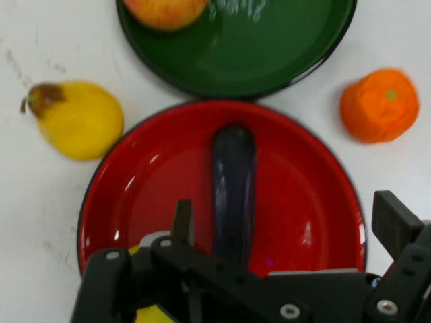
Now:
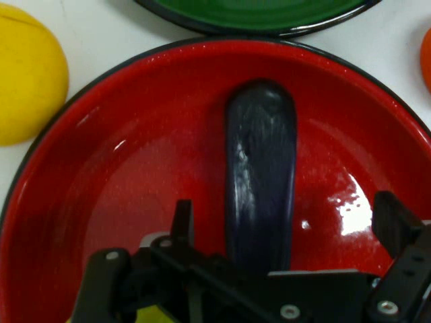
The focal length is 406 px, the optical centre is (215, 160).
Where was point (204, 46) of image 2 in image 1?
[199, 106]
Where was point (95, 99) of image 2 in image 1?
[136, 136]
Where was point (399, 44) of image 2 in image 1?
[328, 100]
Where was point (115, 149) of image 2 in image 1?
[147, 166]
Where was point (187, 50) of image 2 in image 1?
[189, 107]
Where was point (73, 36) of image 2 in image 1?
[124, 98]
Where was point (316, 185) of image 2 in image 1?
[273, 190]
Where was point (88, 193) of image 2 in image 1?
[130, 193]
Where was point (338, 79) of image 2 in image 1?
[277, 123]
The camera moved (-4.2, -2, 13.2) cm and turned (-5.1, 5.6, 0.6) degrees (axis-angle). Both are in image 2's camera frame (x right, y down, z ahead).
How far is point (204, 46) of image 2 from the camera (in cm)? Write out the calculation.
In image 1: (199, 106)
Lens distortion: small
Corrected for the turn = (199, 106) rotated by (5.1, -5.6, -0.6) degrees = (158, 68)
Shift in x = 158 - 204 = -46 px
Pixels from centre = 158 - 215 = -57 px
Depth = (focal length * move right - pixels from centre * move ahead) / shift = (406 * (-4.2) - (-57) * 13.2) / (-46) = (-1705.2 - (-752.4)) / (-46) = -952.8 / (-46) = 20.7 cm
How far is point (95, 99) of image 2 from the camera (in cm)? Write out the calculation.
In image 1: (136, 136)
Lens distortion: small
Corrected for the turn = (136, 136) rotated by (5.1, -5.6, -0.6) degrees = (92, 99)
Shift in x = 92 - 95 = -3 px, too small to triangulate
Depth by eye: about 20.0 cm
